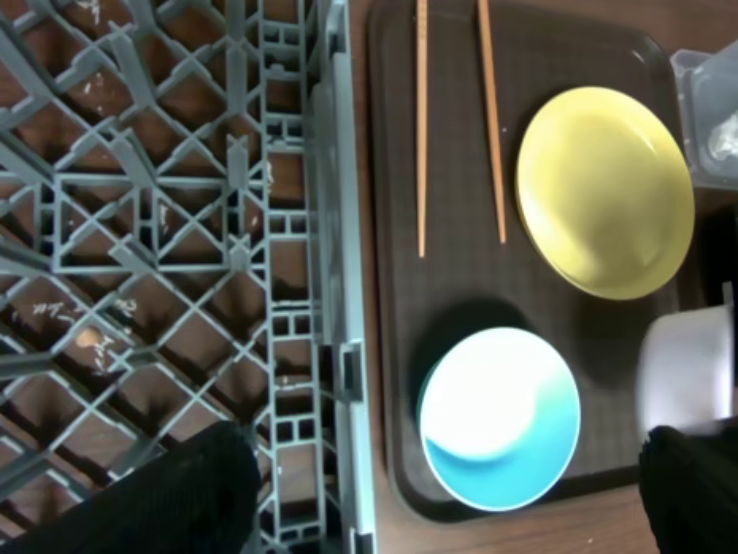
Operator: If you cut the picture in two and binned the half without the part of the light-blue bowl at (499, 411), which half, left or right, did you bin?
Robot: left
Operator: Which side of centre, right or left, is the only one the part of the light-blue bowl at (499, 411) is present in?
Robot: right
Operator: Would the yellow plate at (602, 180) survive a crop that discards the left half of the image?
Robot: yes
